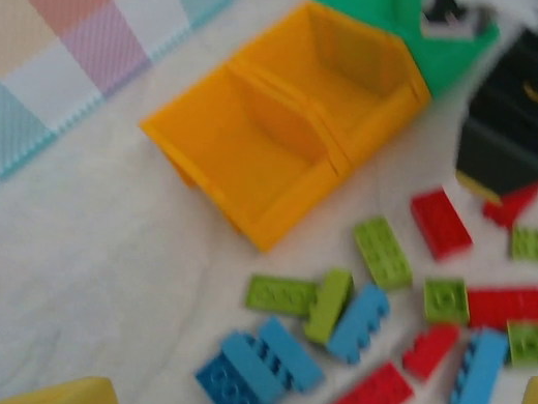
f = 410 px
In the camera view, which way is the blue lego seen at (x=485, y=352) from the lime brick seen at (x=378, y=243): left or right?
right

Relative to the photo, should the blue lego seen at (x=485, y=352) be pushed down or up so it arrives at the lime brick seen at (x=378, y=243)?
up

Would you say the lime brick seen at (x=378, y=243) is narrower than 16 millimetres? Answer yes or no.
no

